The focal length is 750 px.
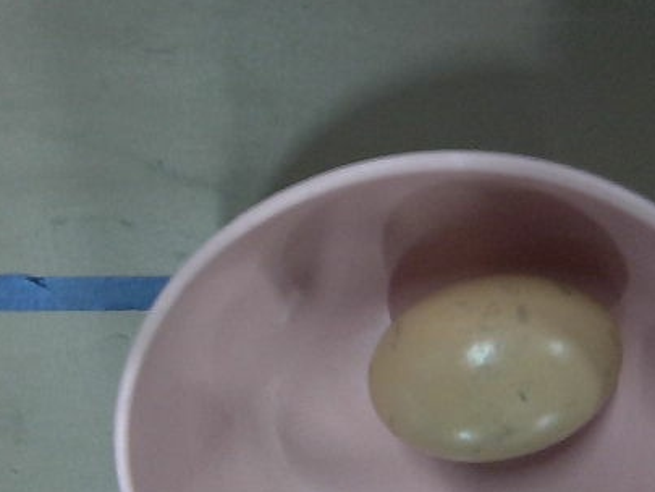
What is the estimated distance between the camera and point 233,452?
191mm

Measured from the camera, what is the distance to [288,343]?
19.3 cm

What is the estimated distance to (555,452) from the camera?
0.637ft

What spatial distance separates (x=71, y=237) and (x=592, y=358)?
134 millimetres

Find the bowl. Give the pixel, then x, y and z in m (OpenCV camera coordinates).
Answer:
[236, 439], at (-0.023, 0.050, 0.193)

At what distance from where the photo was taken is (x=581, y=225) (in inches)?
6.36

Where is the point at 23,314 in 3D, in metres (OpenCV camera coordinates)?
(-0.083, 0.019, 0.208)

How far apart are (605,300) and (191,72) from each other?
0.112 m

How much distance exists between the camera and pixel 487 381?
0.166 meters

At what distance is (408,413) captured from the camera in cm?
17.3

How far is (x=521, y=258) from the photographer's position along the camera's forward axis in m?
0.178

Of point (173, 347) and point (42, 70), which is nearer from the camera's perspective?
point (173, 347)

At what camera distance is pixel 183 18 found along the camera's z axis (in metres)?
0.178

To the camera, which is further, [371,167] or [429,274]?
[429,274]

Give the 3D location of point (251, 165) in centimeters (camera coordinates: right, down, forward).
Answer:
(-1.9, -2.0, 18.8)

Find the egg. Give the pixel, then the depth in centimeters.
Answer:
[495, 368], 16.6 centimeters

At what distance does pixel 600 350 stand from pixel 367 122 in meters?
0.076

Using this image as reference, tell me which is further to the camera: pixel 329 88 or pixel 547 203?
pixel 329 88
